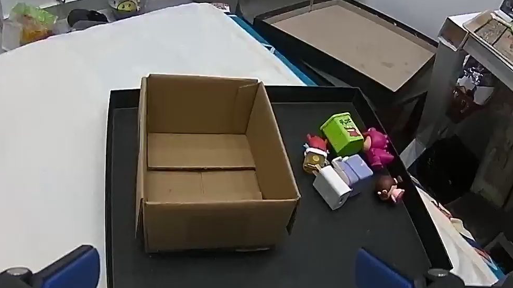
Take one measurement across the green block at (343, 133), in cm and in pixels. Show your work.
Physical size: about 5.2 cm
Edge pixels: (328, 143), (357, 126)
Size in the image = sqrt((357 - 328)^2 + (143 - 126)^2) = 34 px
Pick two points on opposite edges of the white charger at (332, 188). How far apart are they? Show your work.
Physical size: about 5.5 cm
Edge pixels: (318, 171), (344, 202)
Size in the image = sqrt((344 - 318)^2 + (202 - 171)^2) = 40 px
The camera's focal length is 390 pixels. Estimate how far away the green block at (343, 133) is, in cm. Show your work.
Distance = focal length * physical size / size in the image = 390 * 5.2 / 34 = 59.6 cm
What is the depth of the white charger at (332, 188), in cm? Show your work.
Distance = focal length * physical size / size in the image = 390 * 5.5 / 40 = 53.6 cm
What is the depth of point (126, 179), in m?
0.51
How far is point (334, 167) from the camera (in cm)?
52.5
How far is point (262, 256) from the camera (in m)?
0.46
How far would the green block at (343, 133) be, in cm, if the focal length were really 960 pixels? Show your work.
Distance = focal length * physical size / size in the image = 960 * 5.2 / 34 = 146.8 cm
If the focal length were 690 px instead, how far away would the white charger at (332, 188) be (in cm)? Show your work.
Distance = focal length * physical size / size in the image = 690 * 5.5 / 40 = 94.9 cm
